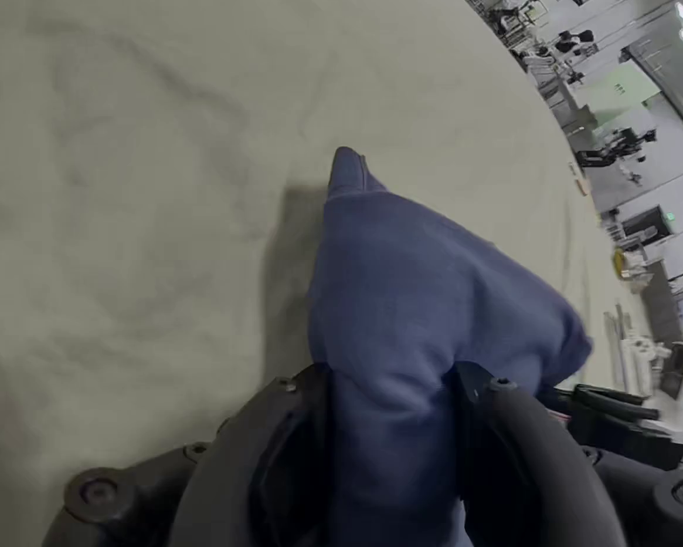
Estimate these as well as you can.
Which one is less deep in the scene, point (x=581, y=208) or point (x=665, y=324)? point (x=581, y=208)
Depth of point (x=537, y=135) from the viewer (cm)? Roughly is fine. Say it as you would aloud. fifty-five centimetres
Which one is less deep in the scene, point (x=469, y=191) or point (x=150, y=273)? point (x=150, y=273)
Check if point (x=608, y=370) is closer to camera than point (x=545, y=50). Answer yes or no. yes
